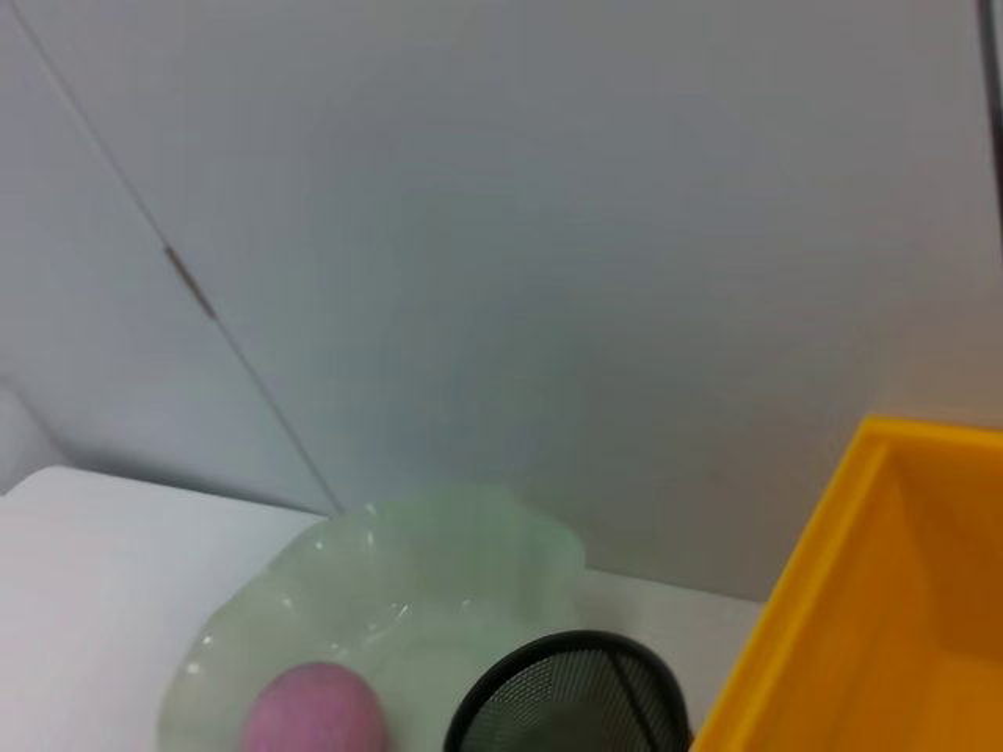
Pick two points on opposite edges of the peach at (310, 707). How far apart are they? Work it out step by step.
Real size ≈ 5.7 cm
Edges: (251, 707), (381, 707)
Size in pixels = 381 − 251 = 130 px
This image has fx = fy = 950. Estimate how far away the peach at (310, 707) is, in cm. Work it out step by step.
Depth = focal length × real size ÷ size in pixels = 950 × 5.7 ÷ 130 = 41.7 cm
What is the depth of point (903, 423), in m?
0.338
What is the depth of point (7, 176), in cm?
55.9
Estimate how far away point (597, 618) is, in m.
0.476
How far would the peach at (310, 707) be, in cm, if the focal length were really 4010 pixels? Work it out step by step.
Depth = focal length × real size ÷ size in pixels = 4010 × 5.7 ÷ 130 = 175.8 cm
